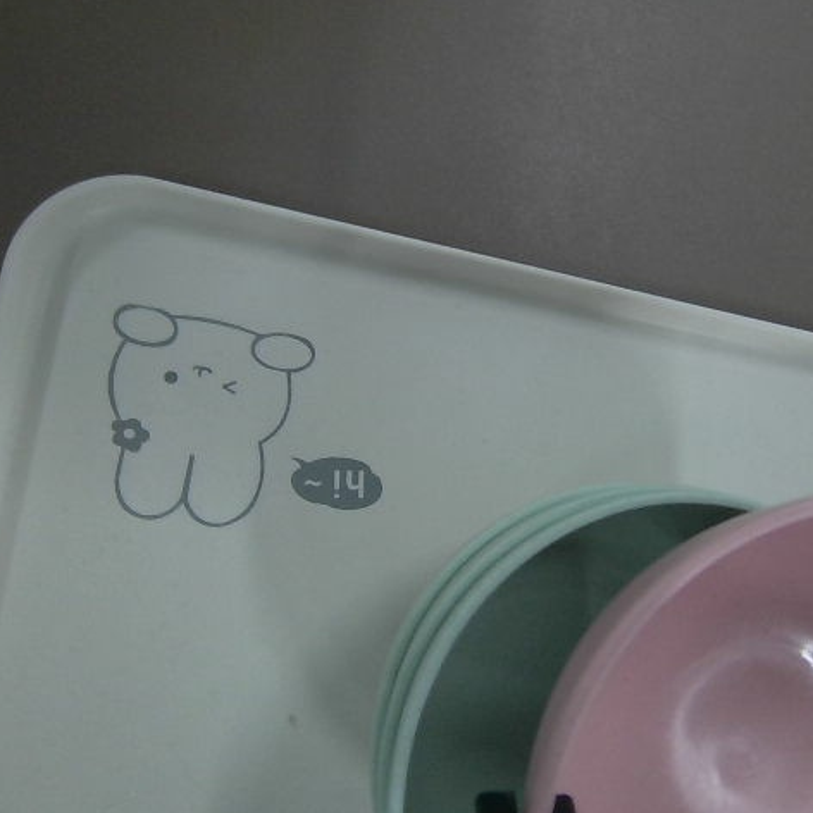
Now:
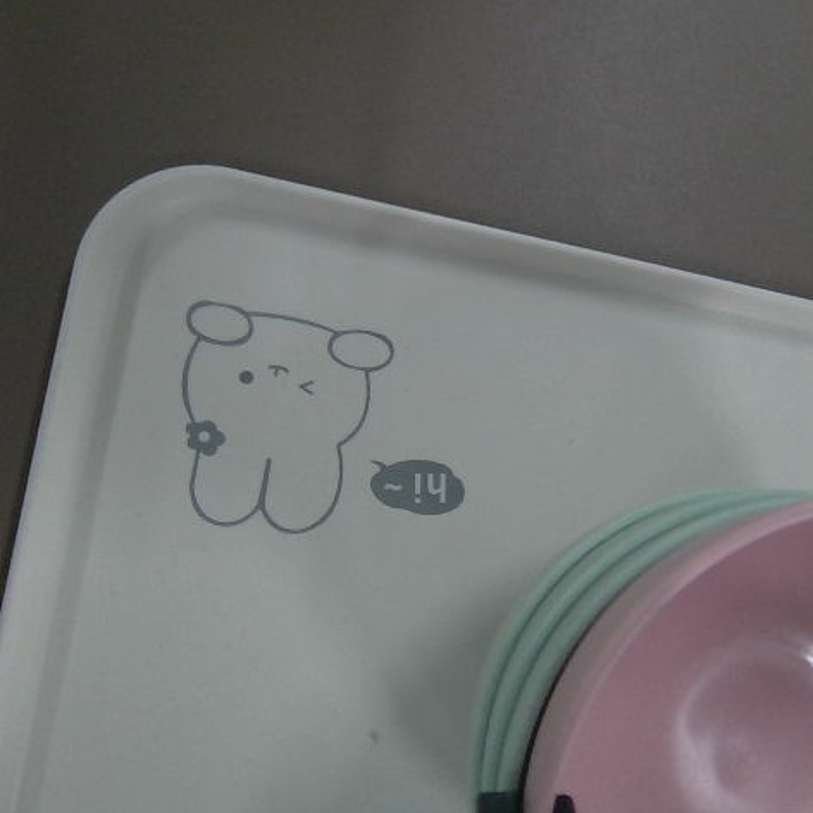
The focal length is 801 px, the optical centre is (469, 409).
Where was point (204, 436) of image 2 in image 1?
[129, 433]
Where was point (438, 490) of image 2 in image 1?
[356, 486]
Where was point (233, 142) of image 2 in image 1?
[161, 151]
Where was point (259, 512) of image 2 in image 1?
[182, 506]
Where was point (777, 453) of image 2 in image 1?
[684, 454]
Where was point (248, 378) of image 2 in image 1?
[173, 378]
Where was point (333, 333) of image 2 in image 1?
[256, 336]
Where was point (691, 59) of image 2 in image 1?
[608, 78]
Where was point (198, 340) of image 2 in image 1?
[125, 341]
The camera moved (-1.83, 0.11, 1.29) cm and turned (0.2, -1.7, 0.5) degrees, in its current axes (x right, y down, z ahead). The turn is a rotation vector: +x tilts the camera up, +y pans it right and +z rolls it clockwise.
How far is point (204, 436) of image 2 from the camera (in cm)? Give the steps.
In image 1: (129, 433)
Lens distortion: small
With the camera's turn undone = (129, 433) rotated by (-0.2, 1.7, -0.5) degrees = (157, 438)
Shift in x = 157 − 204 = -47 px
Pixels from centre = 157 − 469 = -312 px
Depth = (focal length × move right − pixels from centre × move ahead) / shift = (801 × (-1.83) − (-312) × 1.29) / (-47) = (-1465.83 − (-402.48)) / (-47) = -1063.35 / (-47) = 22.6 cm
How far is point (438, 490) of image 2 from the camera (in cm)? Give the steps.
In image 1: (356, 486)
Lens distortion: small
With the camera's turn undone = (356, 486) rotated by (-0.2, 1.7, -0.5) degrees = (381, 489)
Shift in x = 381 − 438 = -57 px
Pixels from centre = 381 − 469 = -88 px
Depth = (focal length × move right − pixels from centre × move ahead) / shift = (801 × (-1.83) − (-88) × 1.29) / (-57) = (-1465.83 − (-113.52)) / (-57) = -1352.31 / (-57) = 23.7 cm
